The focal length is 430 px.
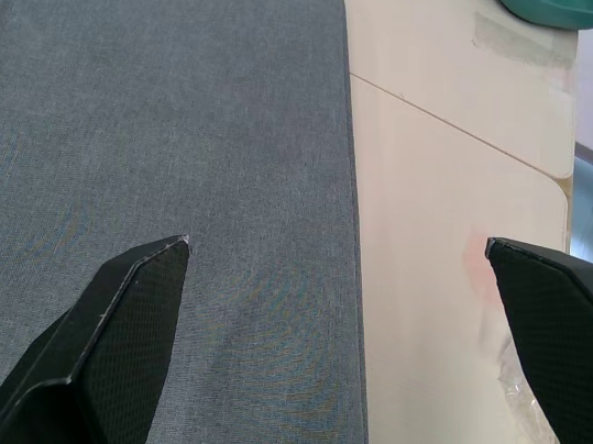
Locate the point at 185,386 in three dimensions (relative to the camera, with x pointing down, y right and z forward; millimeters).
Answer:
(59, -40, 155)

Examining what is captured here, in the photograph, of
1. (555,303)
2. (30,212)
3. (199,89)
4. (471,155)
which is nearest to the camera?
(555,303)

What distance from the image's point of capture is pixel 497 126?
12.24 inches

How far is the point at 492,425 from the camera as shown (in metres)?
0.190

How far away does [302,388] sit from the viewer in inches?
6.51

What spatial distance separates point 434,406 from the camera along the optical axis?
0.613 feet

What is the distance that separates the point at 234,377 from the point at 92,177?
10.0 centimetres

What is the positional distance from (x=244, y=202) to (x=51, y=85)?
4.10 inches

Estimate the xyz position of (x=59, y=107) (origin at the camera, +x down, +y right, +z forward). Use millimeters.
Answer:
(-51, -106, 192)

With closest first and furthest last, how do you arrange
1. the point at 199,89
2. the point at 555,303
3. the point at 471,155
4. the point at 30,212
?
the point at 555,303, the point at 30,212, the point at 199,89, the point at 471,155

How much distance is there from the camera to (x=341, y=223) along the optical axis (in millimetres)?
211

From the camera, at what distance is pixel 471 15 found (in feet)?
1.290

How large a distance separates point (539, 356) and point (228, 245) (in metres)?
0.132

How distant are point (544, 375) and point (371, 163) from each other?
18.5cm

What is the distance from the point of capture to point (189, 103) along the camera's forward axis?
21.3cm

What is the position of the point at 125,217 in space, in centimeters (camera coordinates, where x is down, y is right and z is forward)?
(-0.2, -7.0, 17.7)

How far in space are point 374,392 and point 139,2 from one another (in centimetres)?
24.0

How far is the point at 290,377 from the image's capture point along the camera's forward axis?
0.546ft

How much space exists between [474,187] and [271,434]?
7.60 inches

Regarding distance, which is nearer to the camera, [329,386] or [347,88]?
[329,386]

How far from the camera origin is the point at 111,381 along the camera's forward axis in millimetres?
65

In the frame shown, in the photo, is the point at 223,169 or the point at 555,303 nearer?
the point at 555,303

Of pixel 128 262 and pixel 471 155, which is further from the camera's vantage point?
pixel 471 155
